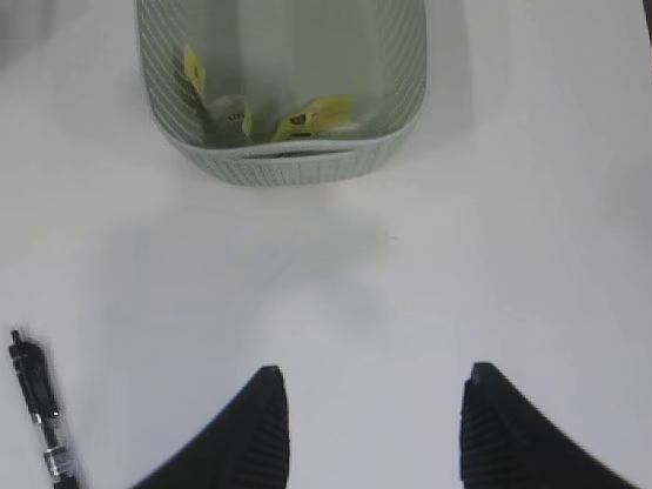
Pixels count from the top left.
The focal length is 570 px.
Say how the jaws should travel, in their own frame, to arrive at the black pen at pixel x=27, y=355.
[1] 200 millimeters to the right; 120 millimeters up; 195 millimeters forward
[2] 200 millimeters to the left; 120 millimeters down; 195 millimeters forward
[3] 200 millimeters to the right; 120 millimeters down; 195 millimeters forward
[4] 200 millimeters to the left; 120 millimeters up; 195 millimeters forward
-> 2
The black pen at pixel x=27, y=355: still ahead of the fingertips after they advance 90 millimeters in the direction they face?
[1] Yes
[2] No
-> 1
